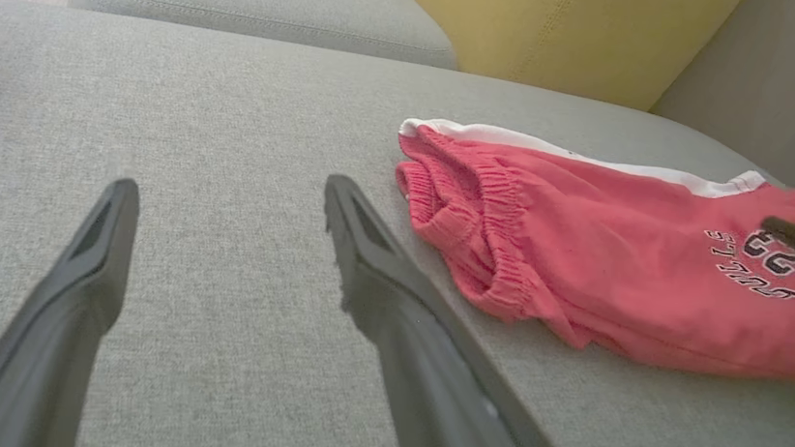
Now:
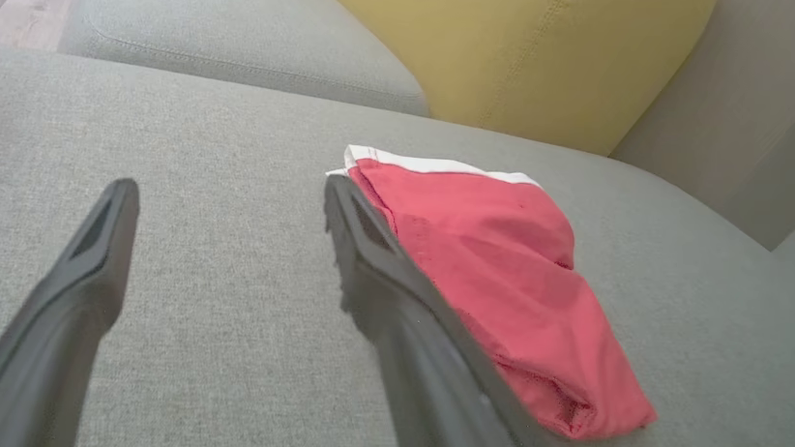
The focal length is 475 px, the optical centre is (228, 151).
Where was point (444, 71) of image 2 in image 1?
[474, 23]
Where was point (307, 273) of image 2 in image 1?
hidden
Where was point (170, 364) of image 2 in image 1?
[197, 334]
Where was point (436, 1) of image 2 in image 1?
out of view
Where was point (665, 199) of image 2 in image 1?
[714, 156]
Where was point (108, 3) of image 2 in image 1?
out of view
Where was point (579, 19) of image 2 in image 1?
out of view
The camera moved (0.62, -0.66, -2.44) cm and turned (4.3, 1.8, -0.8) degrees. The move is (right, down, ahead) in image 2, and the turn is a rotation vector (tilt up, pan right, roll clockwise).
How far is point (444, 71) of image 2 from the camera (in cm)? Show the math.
In image 1: (474, 23)
Lens distortion: small
With the camera's turn undone = (474, 23) rotated by (-4.3, -1.8, 0.8) degrees = (453, 65)
Parallax in x = 453 - 444 = 9 px, too small to triangulate
Depth ≈ 78.5 cm
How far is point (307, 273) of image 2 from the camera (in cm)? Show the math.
In image 1: hidden, so can't triangulate
Depth ≈ 26.7 cm
